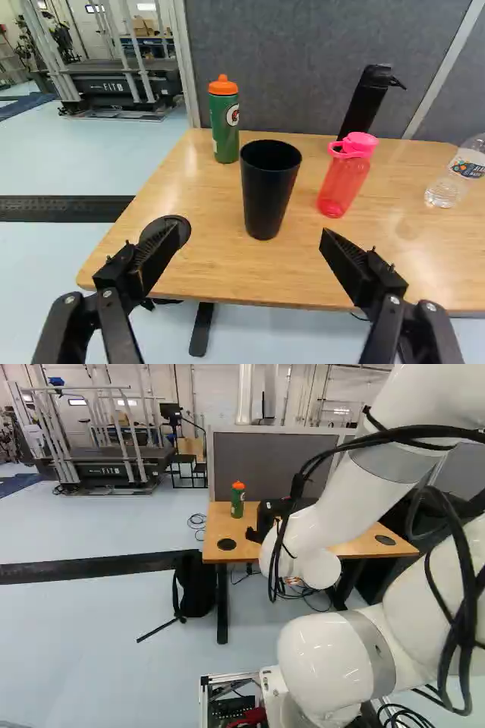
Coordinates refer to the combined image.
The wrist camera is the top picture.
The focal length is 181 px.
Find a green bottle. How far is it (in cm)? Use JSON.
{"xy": [225, 136], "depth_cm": 47.7}
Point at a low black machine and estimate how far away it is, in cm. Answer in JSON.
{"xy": [114, 102], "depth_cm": 246.4}
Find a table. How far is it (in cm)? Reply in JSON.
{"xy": [205, 265], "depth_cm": 30.3}
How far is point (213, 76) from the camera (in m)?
0.627
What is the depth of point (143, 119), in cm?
252.3
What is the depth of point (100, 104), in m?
2.536
